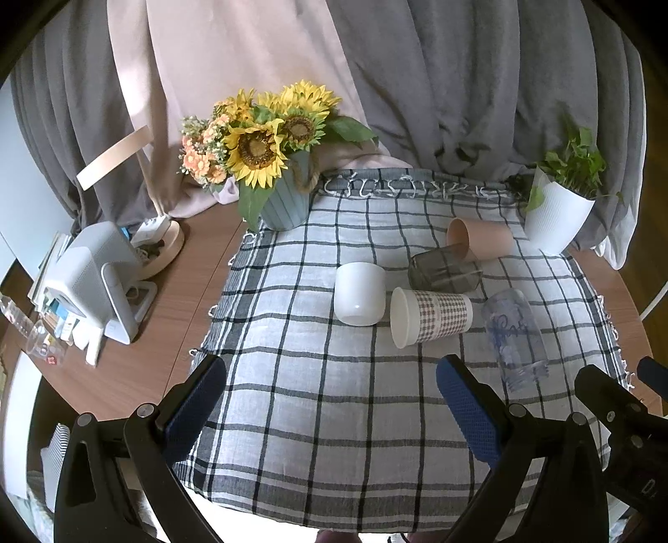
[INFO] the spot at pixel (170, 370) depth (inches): 13
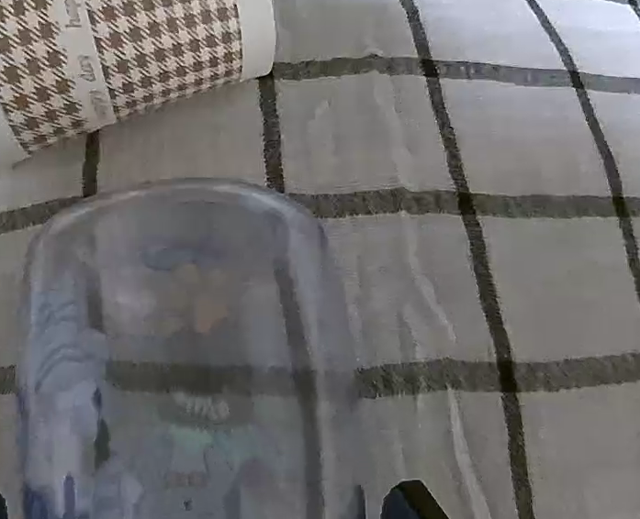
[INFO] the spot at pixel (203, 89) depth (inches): 6
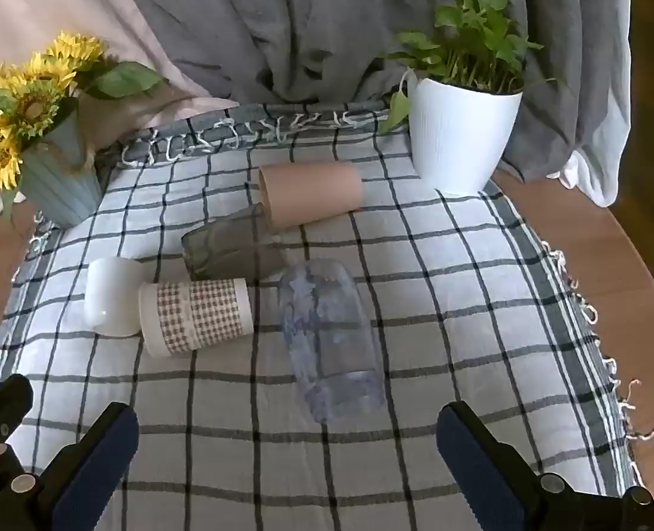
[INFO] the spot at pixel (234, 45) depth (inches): 17
